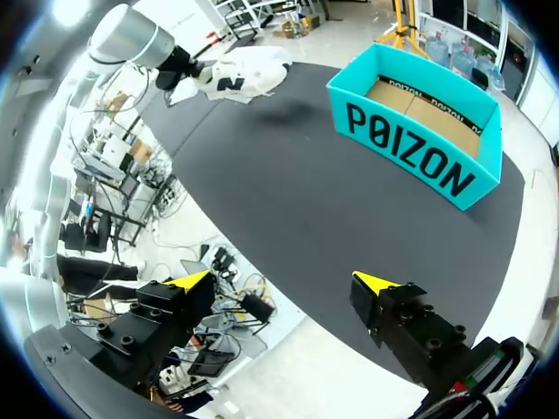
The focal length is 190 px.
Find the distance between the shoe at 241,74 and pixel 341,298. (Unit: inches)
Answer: My estimate is 23.5 in.
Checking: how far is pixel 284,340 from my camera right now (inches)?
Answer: Its depth is about 39.9 in.
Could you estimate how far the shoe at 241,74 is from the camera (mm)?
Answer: Somewhere near 414 mm.
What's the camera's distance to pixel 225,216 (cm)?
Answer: Around 52.5 cm.
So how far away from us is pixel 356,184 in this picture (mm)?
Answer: 418 mm.
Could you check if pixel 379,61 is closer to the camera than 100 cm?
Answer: yes
